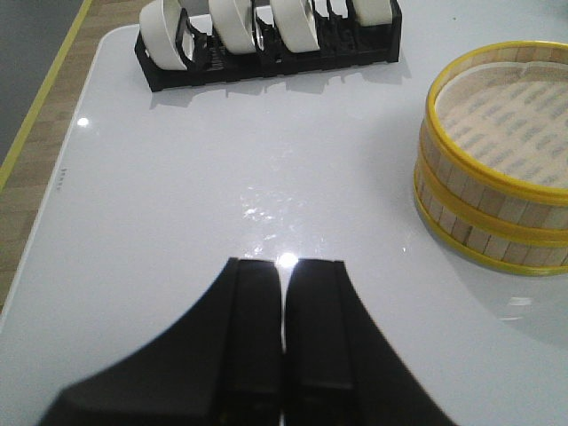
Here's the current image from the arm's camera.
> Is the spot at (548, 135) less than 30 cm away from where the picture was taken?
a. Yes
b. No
b
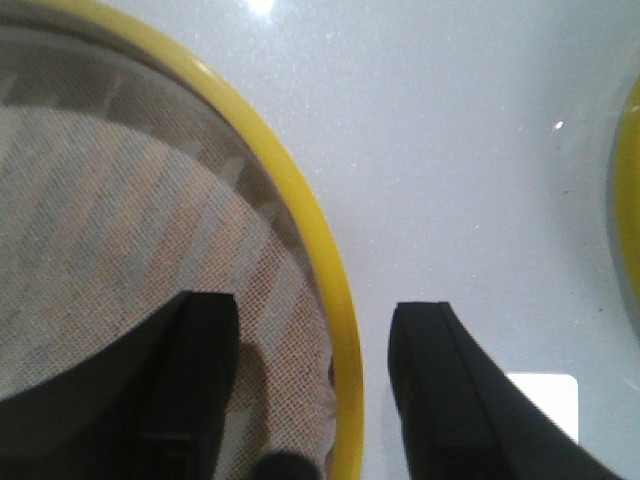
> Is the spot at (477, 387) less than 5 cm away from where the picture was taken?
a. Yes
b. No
b
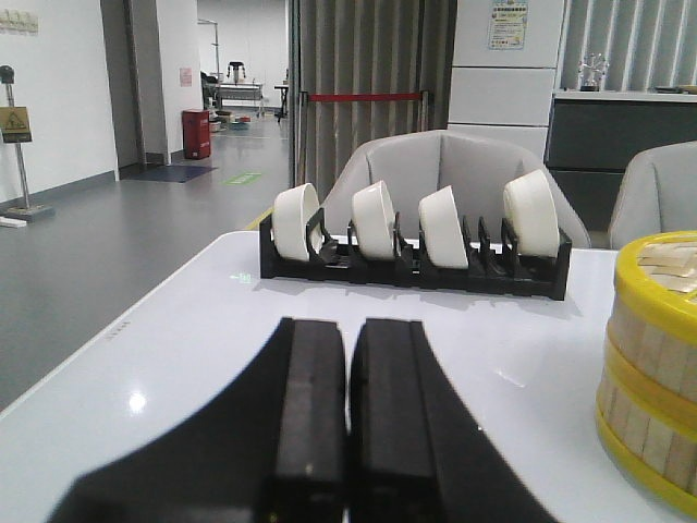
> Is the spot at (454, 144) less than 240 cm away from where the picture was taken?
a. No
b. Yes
b
